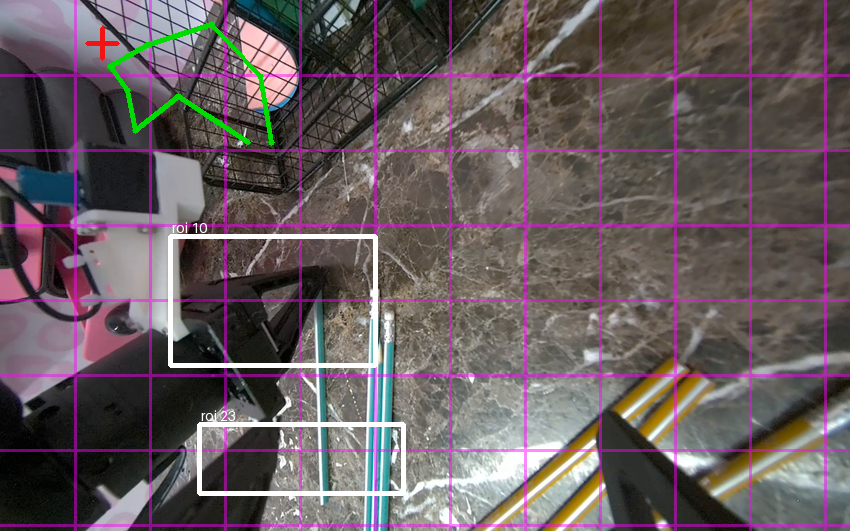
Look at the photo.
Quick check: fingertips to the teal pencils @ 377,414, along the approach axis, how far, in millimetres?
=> 86 millimetres
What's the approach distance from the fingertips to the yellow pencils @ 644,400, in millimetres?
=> 31 millimetres
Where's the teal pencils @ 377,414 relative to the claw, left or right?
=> Left
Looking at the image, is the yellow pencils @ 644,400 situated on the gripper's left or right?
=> Right
